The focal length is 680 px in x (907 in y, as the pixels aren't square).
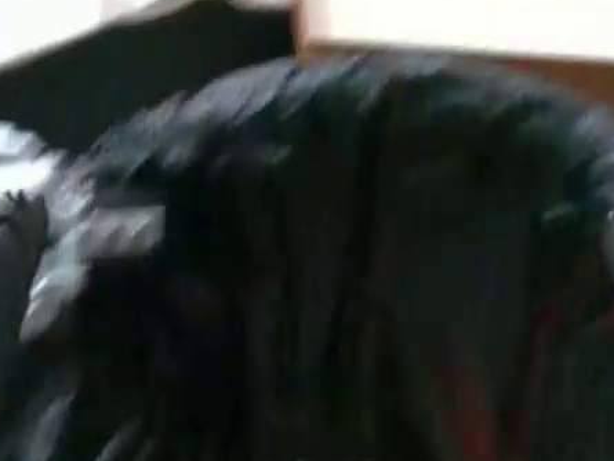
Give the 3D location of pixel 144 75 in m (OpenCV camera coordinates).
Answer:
(-0.169, -0.120, 0.682)

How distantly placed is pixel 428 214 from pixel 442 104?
39 mm

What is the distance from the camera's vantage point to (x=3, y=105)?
583mm

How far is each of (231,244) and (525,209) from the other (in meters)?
0.119

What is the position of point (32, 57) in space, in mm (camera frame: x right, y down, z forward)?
(-246, -116, 583)

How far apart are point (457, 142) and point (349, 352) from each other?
0.097 meters

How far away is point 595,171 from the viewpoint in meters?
0.229

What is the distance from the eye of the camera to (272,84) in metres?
0.270

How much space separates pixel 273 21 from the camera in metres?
0.788

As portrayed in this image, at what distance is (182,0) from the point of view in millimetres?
651

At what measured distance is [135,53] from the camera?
0.668 meters

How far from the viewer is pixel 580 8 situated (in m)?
0.486

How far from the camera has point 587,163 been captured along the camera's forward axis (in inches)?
9.15

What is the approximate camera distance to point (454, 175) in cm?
26.8

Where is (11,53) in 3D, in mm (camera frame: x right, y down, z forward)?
(-248, -111, 545)
